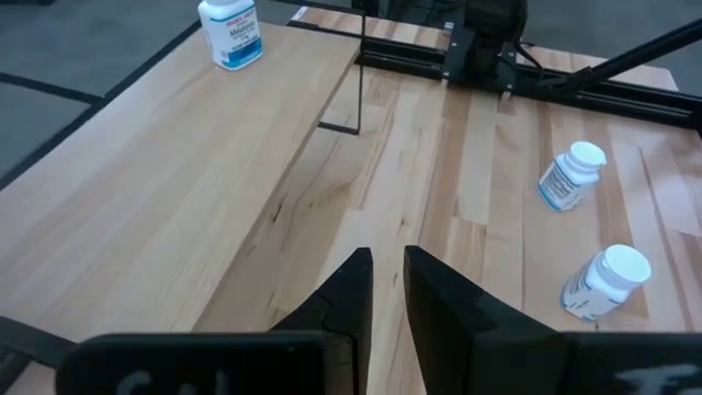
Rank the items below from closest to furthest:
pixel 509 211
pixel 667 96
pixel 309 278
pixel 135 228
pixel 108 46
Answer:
pixel 135 228
pixel 309 278
pixel 509 211
pixel 667 96
pixel 108 46

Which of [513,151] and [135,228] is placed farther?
[513,151]

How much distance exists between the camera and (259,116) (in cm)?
33.5

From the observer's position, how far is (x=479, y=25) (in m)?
0.548

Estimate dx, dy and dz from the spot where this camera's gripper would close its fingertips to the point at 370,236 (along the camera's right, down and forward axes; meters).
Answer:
(0.009, 0.024, 0.321)

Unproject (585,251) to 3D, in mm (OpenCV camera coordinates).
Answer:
(278, 61, 424)

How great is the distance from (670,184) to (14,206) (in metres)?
0.739

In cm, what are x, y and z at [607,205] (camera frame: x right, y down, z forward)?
(33.8, 0.6, 47.0)

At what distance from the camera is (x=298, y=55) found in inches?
15.84

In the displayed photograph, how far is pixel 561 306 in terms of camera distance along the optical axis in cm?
38.1

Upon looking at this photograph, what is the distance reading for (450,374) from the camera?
0.069 m

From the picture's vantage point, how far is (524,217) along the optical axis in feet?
1.488

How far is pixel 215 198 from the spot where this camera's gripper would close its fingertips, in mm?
203

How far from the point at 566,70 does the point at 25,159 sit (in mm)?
2277

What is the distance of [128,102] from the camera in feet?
1.123

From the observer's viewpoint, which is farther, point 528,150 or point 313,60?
point 528,150

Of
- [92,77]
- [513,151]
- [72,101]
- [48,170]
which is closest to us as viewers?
[48,170]

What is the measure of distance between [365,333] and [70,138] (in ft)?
1.158

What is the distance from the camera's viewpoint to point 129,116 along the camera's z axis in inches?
12.94

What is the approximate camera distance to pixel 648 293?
39.3 cm

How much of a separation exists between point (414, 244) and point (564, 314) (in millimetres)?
175

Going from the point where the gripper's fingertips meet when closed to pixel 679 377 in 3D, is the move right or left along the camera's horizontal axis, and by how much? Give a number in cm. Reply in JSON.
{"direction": "right", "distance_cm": 2.3}

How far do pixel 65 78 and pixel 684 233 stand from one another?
289.4 cm

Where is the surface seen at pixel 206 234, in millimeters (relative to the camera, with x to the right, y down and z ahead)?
(-105, 24, 253)

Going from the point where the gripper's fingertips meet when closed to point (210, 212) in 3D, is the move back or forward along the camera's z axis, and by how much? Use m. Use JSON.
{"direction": "forward", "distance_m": 0.156}

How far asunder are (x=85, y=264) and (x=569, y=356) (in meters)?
0.285

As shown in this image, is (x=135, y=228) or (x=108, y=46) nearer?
(x=135, y=228)
